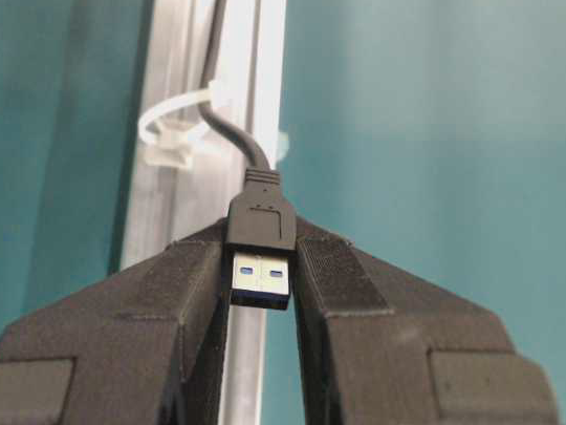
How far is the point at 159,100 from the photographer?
300 mm

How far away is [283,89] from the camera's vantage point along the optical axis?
32.1 cm

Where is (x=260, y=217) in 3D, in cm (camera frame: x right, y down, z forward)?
(-0.5, 0.1, 14.9)

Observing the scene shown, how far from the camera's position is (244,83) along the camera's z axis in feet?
1.004

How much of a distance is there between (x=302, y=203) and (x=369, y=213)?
0.031 metres

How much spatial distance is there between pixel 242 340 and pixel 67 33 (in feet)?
0.556

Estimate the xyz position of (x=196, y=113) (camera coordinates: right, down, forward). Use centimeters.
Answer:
(-3.8, -4.4, 29.5)

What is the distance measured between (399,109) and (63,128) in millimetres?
159

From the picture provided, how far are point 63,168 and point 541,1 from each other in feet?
0.842

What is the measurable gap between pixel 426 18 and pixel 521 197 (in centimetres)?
10.3

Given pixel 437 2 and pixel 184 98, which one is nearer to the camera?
pixel 184 98

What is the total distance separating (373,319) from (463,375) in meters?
0.015

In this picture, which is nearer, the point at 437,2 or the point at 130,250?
the point at 130,250

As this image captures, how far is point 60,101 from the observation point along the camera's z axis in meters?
0.307

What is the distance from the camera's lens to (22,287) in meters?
0.281

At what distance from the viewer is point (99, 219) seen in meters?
0.293

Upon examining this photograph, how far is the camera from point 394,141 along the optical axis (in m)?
0.320

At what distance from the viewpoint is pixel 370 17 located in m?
0.337

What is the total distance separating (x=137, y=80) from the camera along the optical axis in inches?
12.33

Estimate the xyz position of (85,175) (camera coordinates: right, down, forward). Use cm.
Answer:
(-8.9, -1.6, 29.8)

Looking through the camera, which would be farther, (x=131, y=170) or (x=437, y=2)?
(x=437, y=2)
